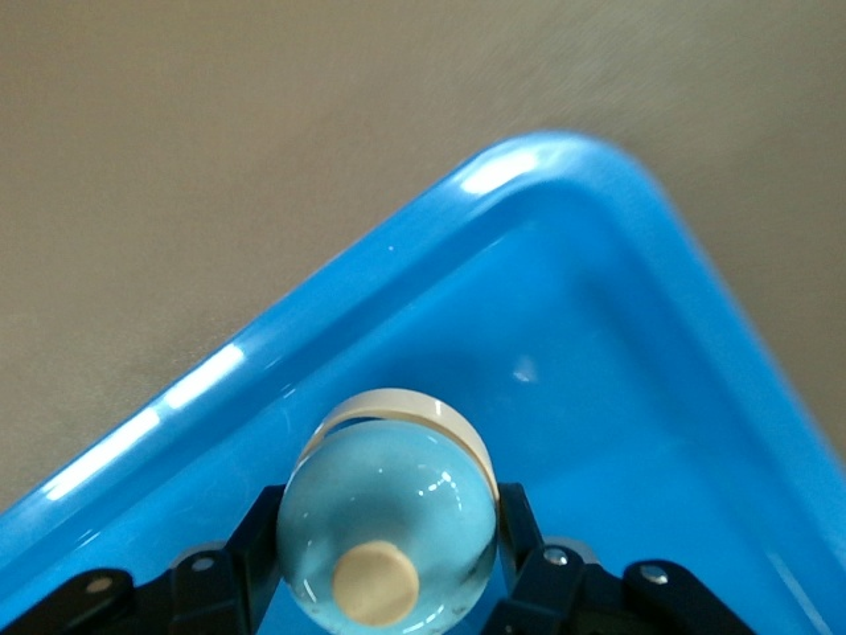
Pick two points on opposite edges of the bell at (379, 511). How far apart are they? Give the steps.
Real size ~ 5.6 cm
Endpoints: (279, 511), (499, 511)
Size in pixels = 499 - 279 = 220 px
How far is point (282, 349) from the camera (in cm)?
15.5
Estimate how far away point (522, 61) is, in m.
0.167
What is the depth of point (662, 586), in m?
0.099
